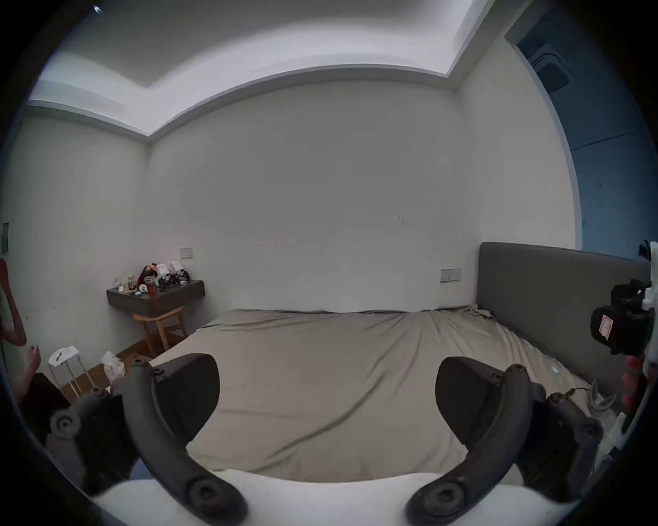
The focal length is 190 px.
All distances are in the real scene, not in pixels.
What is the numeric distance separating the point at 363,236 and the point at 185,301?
1422 mm

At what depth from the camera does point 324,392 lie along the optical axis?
0.60 metres

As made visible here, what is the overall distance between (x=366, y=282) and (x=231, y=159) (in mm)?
1426

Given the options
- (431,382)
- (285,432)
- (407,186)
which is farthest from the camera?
(407,186)

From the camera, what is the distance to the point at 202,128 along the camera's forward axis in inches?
50.30

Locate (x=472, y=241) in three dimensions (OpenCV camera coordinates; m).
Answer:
(1.068, -0.163, 1.200)

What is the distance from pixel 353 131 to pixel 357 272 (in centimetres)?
101.5

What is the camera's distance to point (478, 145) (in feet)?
3.35

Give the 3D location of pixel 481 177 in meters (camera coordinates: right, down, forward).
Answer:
(1.162, -0.658, 1.090)

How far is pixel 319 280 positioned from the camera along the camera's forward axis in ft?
4.45

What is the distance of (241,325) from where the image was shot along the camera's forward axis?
1147 millimetres

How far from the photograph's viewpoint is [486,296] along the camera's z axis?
1082 mm

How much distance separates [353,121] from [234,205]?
1.10 m

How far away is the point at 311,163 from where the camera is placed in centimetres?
124.8

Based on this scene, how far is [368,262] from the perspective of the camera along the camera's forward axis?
1304 millimetres

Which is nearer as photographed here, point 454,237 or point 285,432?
point 285,432

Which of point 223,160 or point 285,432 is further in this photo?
point 223,160

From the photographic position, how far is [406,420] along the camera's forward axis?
43.7 centimetres

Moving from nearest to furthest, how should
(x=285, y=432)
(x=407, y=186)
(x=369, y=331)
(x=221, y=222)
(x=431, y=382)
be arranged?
(x=285, y=432)
(x=431, y=382)
(x=369, y=331)
(x=407, y=186)
(x=221, y=222)

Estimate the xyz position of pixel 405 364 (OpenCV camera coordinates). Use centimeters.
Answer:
(33.0, 43.4, 72.7)

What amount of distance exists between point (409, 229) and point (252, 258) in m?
1.14

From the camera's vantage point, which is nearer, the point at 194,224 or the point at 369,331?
the point at 369,331

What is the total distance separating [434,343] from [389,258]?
2.074 ft
